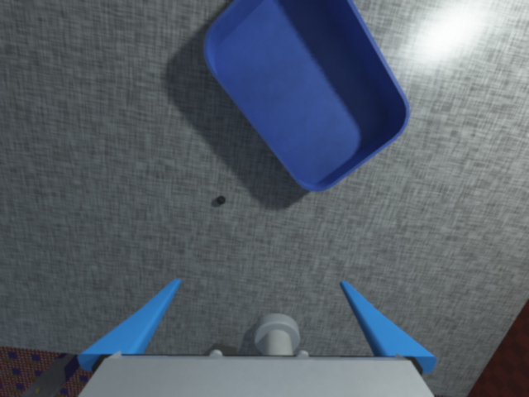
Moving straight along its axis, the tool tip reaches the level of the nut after 192 millimeters.
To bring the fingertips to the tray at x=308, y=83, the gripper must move 66 millimeters to the right, 165 millimeters up and 199 millimeters forward.
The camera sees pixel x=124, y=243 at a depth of 345 millimeters.
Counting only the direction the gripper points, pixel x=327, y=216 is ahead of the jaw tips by 196 millimeters.
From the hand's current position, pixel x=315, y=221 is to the right.
